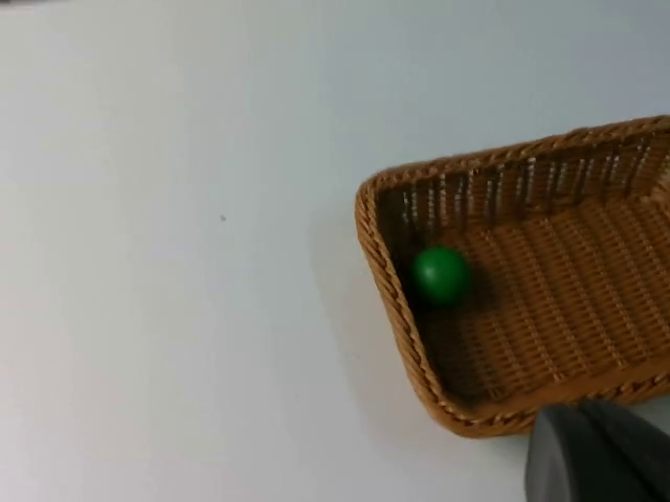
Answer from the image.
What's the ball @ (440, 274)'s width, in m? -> 0.040
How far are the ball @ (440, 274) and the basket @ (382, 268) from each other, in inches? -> 1.9
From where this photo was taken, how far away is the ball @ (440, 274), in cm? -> 45.0
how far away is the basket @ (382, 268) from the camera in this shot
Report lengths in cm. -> 42.8
